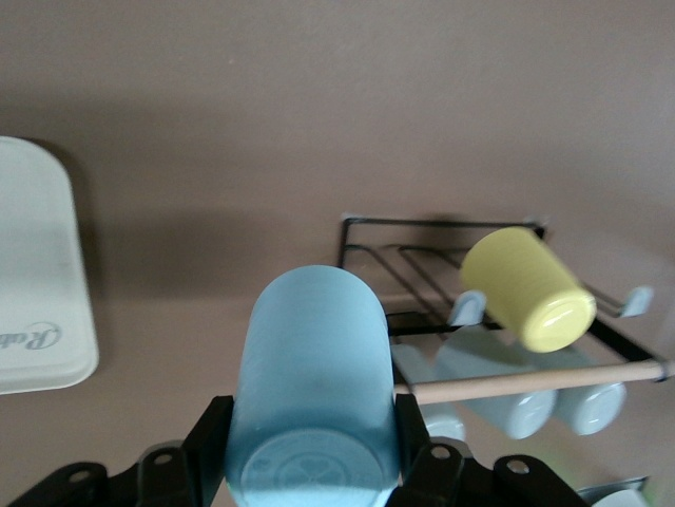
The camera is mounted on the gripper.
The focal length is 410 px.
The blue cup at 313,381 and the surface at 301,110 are 0.266m apart.
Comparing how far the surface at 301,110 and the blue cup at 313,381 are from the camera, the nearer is the blue cup at 313,381.
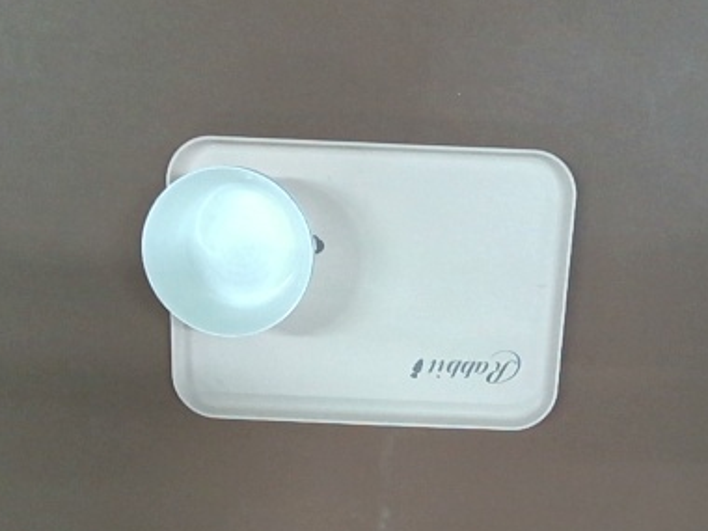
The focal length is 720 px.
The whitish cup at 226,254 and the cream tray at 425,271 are 0.152m apart.
